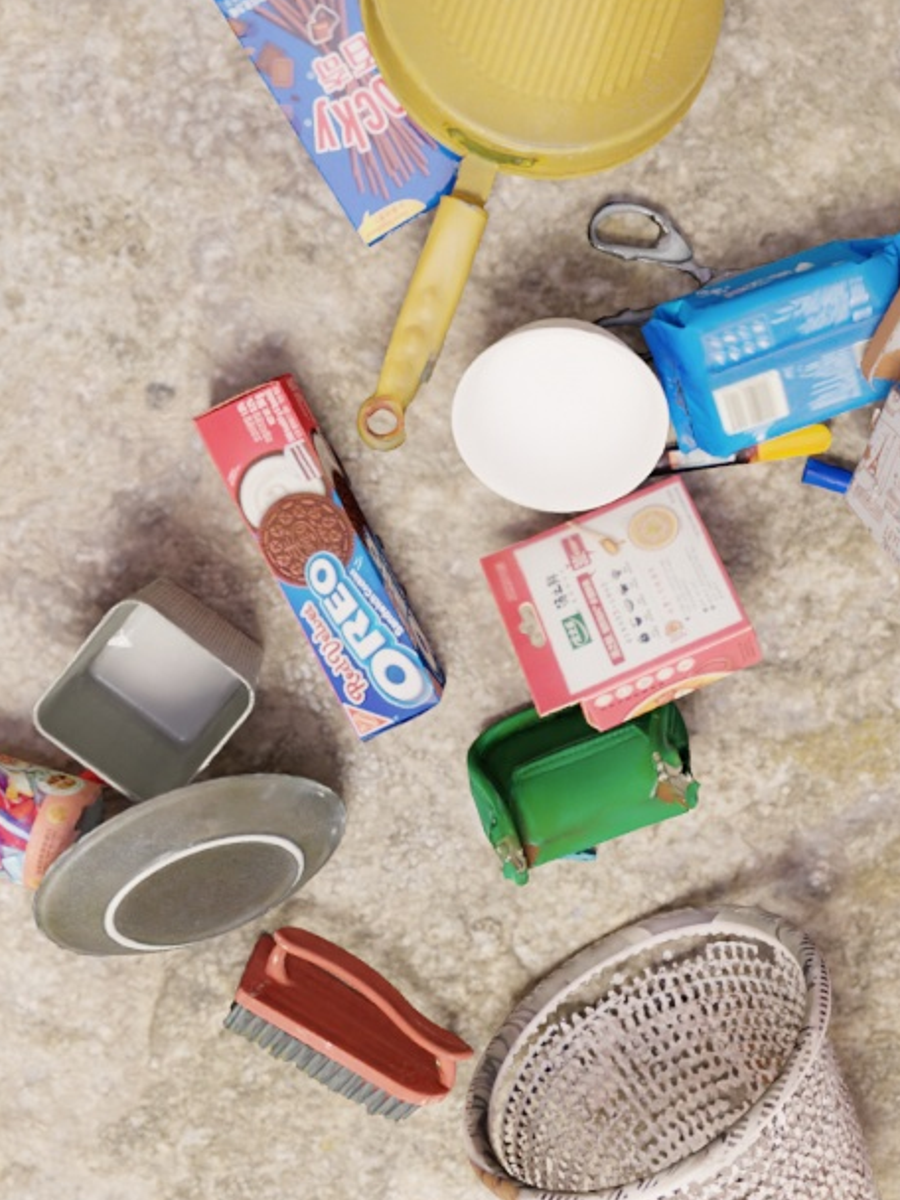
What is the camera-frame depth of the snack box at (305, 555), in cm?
102.9
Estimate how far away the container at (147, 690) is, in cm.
100.5
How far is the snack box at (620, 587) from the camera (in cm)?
102.6
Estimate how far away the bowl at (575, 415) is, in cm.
101.2
